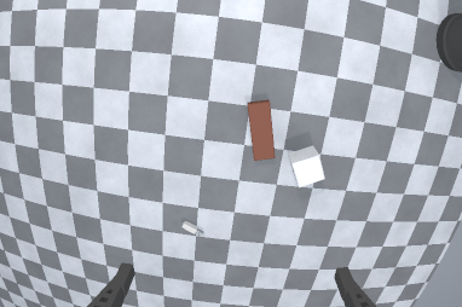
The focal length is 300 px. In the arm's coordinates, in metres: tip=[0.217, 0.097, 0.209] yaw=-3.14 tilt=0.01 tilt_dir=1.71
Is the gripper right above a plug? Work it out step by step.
Plug: pixel (192, 229)
Where the gripper would land: (237, 124)
Error right in the picture ≈ -0.064 m
Error up in the picture ≈ -0.165 m
Picture right, in the arm's axes = (cos(yaw), sin(yaw)) = (cos(-3.14), sin(-3.14)) = (-1.000, -0.002)
Picture up, in the arm's axes = (-sin(yaw), cos(yaw)) = (0.002, -1.000)
Move = error right × picture right + error up × picture up = -0.064 × (-1.000, -0.002) + (-0.165) × (0.002, -1.000) = (0.064, 0.165) m
Goal = tip + move = (0.217, 0.097) + (0.064, 0.165) = (0.281, 0.262) m
Length of the move = √(0.064² + 0.165²) = 0.177 m
Lined up (within 0.02 m)? 0.177 ≥ 0.02, so no
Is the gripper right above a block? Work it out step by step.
Block: pixel (261, 129)
Where the gripper would land: (237, 124)
Error right in the picture ≈ 0.032 m
Error up in the picture ≈ -0.002 m
Picture right, in the arm's axes = (cos(yaw), sin(yaw)) = (cos(-3.14), sin(-3.14)) = (-1.000, -0.002)
Picture up, in the arm's axes = (-sin(yaw), cos(yaw)) = (0.002, -1.000)
Move = error right × picture right + error up × picture up = 0.032 × (-1.000, -0.002) + (-0.002) × (0.002, -1.000) = (-0.032, 0.002) m
Goal = tip + move = (0.217, 0.097) + (-0.032, 0.002) = (0.185, 0.099) m
Length of the move = √((-0.032)² + 0.002²) = 0.032 m
Lined up (within 0.02 m)? 0.032 ≥ 0.02, so no
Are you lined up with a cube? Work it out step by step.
Cube: pixel (306, 166)
Where the gripper would land: (237, 124)
Error right in the picture ≈ 0.090 m
Error up in the picture ≈ -0.043 m
Picture right, in the arm's axes = (cos(yaw), sin(yaw)) = (cos(-3.14), sin(-3.14)) = (-1.000, -0.002)
Picture up, in the arm's axes = (-sin(yaw), cos(yaw)) = (0.002, -1.000)
Move = error right × picture right + error up × picture up = 0.090 × (-1.000, -0.002) + (-0.043) × (0.002, -1.000) = (-0.090, 0.043) m
Goal = tip + move = (0.217, 0.097) + (-0.090, 0.043) = (0.127, 0.140) m
Length of the move = √((-0.090)² + 0.043²) = 0.100 m
Lined up (within 0.02 m)? 0.100 ≥ 0.02, so no
